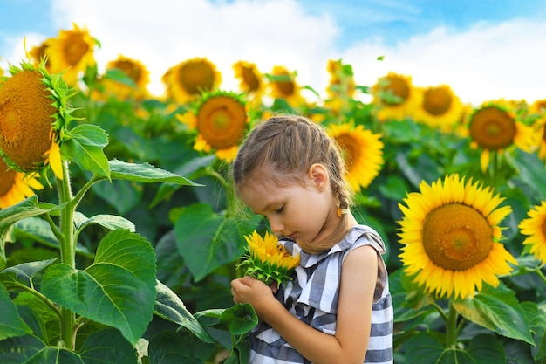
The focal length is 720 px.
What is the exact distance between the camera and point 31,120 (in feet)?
4.10

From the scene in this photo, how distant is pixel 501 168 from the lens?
3.23 m

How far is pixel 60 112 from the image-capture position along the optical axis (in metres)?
1.24

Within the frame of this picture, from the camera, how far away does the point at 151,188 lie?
127 inches

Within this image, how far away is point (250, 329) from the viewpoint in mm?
1391

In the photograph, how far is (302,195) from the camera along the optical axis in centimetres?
144

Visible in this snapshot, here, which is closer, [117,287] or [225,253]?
[117,287]

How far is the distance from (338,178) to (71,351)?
64 centimetres

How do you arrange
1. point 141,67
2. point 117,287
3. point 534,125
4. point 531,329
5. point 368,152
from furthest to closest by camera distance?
point 141,67, point 534,125, point 368,152, point 531,329, point 117,287

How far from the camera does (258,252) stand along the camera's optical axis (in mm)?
1484

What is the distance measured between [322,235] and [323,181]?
0.39 feet

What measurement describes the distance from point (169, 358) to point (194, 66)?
105 inches

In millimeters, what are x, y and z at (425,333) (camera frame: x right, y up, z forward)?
(409, -408, 1932)

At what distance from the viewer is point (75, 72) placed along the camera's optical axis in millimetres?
3430

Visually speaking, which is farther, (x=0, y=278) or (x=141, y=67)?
(x=141, y=67)

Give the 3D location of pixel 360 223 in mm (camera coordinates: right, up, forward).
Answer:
(284, -133, 2328)

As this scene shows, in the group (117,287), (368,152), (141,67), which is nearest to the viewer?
(117,287)

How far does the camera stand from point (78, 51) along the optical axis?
343 cm

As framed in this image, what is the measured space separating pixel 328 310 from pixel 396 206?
6.23ft

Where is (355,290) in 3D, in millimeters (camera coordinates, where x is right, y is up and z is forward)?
(161, -212, 1408)

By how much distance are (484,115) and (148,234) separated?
1.50 m

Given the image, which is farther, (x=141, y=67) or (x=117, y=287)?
(x=141, y=67)

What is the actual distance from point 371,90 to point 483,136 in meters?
1.27
